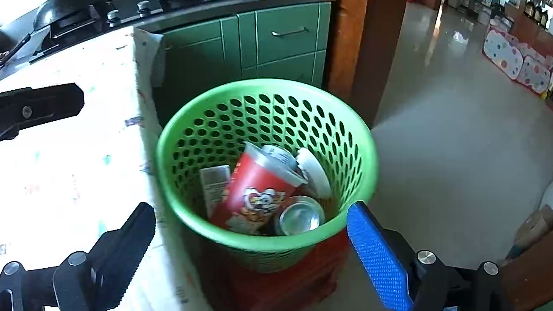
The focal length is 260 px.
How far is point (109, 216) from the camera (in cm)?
22.4
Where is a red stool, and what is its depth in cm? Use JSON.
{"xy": [284, 295], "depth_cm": 44.1}
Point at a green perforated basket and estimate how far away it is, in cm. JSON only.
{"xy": [208, 121], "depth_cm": 39.5}
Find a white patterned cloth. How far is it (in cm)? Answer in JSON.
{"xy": [72, 185], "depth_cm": 25.1}
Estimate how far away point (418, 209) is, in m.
1.03
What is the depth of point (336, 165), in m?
0.39
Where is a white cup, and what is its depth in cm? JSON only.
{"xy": [314, 170], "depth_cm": 38.1}
